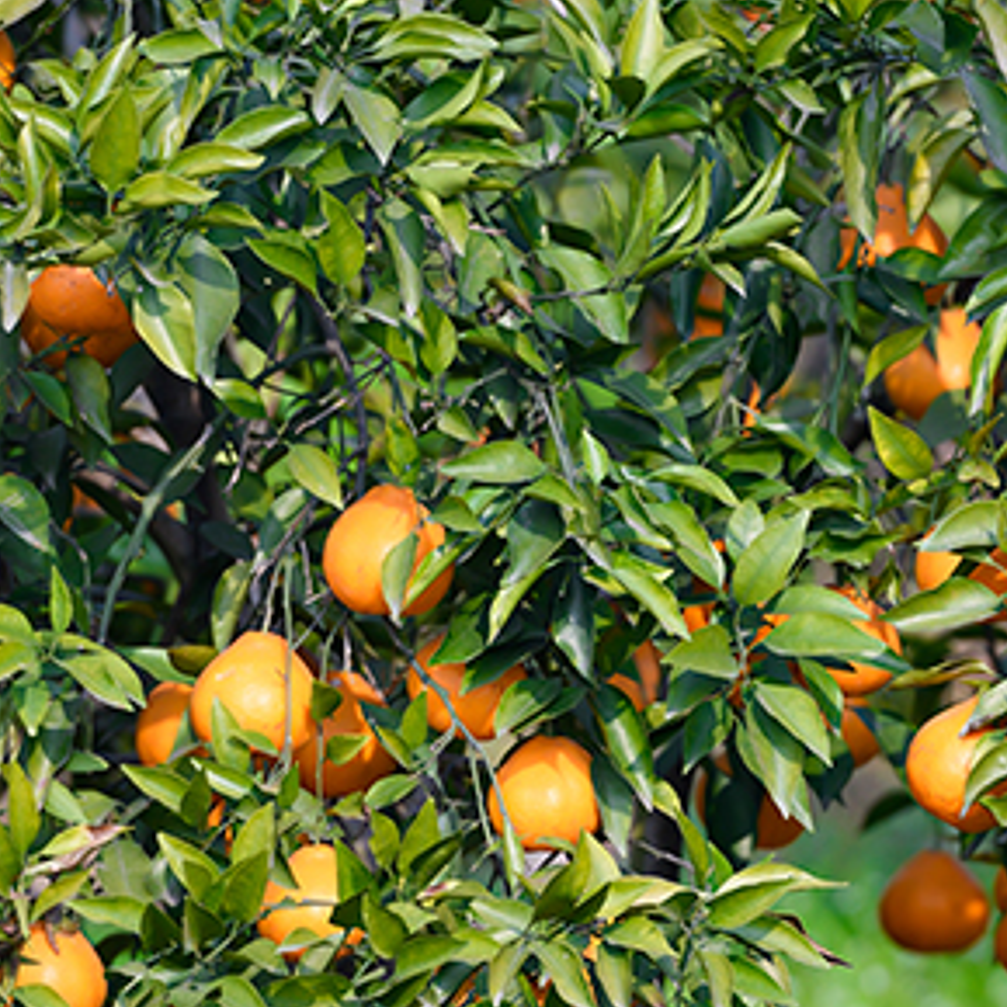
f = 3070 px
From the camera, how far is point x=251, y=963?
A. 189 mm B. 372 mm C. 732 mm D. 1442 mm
D
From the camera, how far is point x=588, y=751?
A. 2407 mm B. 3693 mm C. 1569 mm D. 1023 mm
C
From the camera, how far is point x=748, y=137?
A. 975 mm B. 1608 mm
B
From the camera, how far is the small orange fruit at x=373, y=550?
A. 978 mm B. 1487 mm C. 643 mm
B
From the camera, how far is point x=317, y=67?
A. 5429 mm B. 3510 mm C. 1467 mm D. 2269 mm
C
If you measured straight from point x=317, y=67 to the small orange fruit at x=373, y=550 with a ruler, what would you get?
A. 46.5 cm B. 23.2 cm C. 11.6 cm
B
